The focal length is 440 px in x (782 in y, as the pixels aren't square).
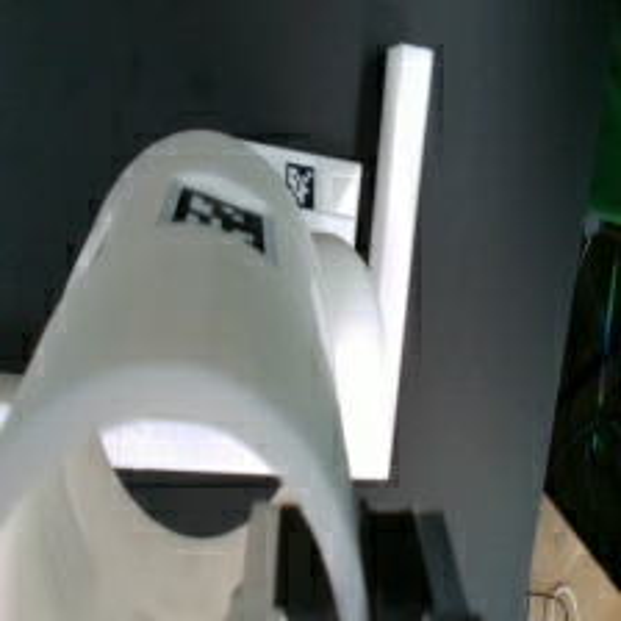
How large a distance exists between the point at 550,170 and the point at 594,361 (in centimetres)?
79.1

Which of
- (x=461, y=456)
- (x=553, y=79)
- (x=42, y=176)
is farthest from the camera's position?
(x=461, y=456)

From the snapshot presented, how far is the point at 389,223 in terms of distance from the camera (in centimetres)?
29.3

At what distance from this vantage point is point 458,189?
0.328 metres

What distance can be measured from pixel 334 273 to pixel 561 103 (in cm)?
24.0

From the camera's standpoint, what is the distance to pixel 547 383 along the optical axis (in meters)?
0.364

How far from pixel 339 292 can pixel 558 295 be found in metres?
0.248

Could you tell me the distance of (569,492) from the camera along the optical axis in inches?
40.12

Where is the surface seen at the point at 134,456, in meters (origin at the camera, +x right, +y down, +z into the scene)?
(-0.117, 0.055, 0.286)

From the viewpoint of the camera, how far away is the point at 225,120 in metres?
0.296

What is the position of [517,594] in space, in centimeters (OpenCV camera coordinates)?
(17.9, 14.4, 38.9)

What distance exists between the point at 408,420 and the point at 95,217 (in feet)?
0.795

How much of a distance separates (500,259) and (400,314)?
0.096 meters

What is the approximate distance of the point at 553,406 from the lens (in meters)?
0.368

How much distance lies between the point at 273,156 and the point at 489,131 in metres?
0.162

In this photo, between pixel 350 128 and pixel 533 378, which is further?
pixel 533 378

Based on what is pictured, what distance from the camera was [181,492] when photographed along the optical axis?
327 millimetres

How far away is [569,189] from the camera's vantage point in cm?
34.3

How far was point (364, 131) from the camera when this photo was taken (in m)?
0.312

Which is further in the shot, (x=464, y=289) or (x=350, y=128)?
(x=464, y=289)

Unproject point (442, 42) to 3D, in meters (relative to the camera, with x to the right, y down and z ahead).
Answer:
(0.090, -0.105, 0.312)

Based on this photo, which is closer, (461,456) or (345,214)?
(345,214)

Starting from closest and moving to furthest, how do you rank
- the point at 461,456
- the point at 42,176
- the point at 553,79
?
the point at 42,176 → the point at 553,79 → the point at 461,456
